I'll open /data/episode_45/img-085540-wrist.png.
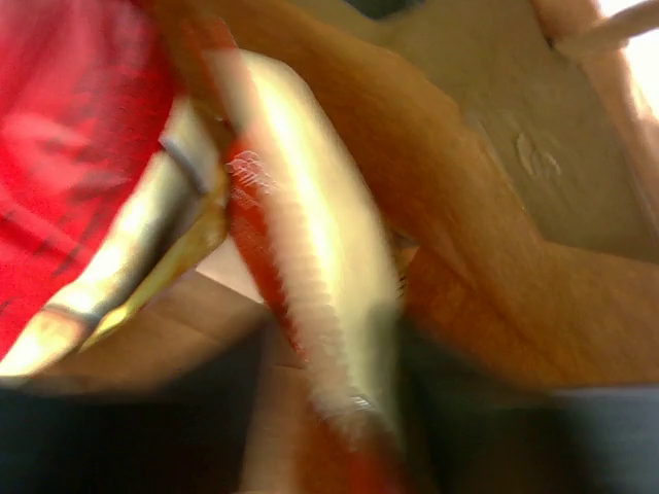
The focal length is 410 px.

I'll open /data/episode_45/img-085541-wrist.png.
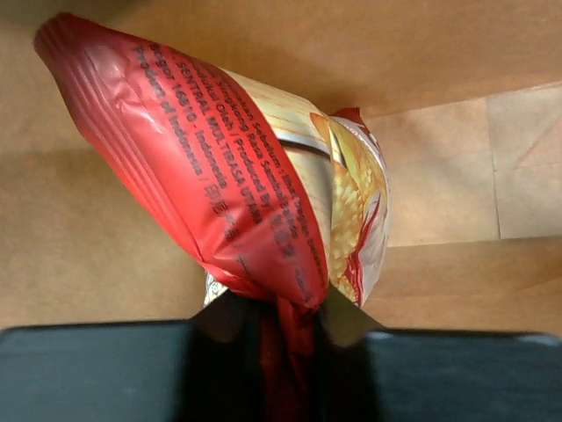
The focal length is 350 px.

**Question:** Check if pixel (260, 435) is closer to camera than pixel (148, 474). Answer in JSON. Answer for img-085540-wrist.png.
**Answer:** {"answer": false}

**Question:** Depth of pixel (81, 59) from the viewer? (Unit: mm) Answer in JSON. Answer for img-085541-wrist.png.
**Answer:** {"answer_mm": 71}

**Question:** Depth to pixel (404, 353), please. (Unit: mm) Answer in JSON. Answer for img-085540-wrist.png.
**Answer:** {"answer_mm": 94}

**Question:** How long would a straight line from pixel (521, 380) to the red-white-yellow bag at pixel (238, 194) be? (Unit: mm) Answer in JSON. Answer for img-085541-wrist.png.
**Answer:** {"answer_mm": 60}

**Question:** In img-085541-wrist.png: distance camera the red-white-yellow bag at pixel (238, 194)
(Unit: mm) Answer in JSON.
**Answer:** {"answer_mm": 77}

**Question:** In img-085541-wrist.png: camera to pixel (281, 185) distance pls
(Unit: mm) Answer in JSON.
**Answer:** {"answer_mm": 81}

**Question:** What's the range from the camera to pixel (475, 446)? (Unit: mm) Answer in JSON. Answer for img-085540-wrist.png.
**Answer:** {"answer_mm": 40}

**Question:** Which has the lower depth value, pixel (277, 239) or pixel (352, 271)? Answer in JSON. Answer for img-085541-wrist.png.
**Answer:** {"answer": "pixel (277, 239)"}

